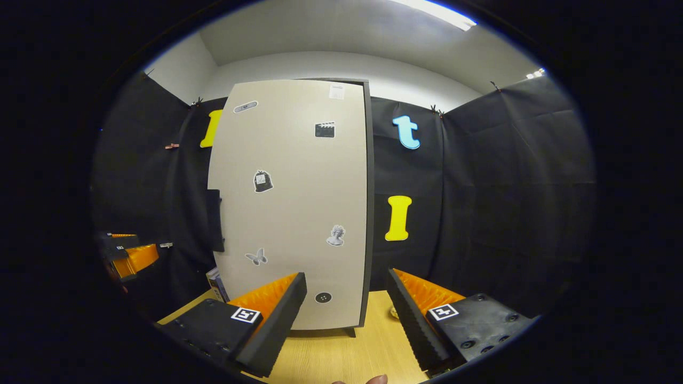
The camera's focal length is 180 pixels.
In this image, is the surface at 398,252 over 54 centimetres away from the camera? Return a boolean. True
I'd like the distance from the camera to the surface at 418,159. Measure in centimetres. 94.0 centimetres or so.
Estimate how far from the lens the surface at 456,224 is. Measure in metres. Maybe 0.797 metres.
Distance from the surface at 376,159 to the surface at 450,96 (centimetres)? My estimate is 118.0 centimetres.
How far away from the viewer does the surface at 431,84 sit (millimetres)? I'd say 1104 millimetres.
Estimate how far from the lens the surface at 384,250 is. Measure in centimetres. The depth is 92.6 centimetres.
